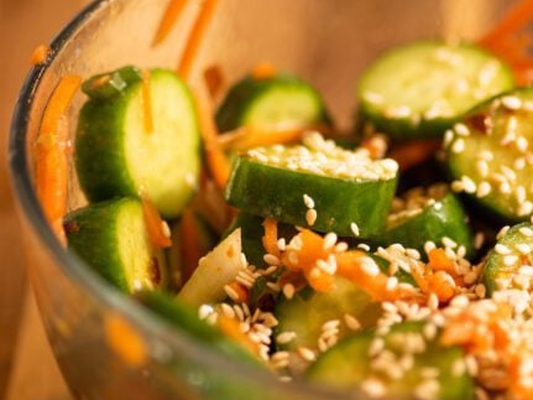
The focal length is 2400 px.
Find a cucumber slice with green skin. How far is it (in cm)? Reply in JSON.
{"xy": [315, 187], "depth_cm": 47.4}
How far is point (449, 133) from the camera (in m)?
0.507
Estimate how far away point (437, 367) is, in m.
0.431
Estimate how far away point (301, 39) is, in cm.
57.9
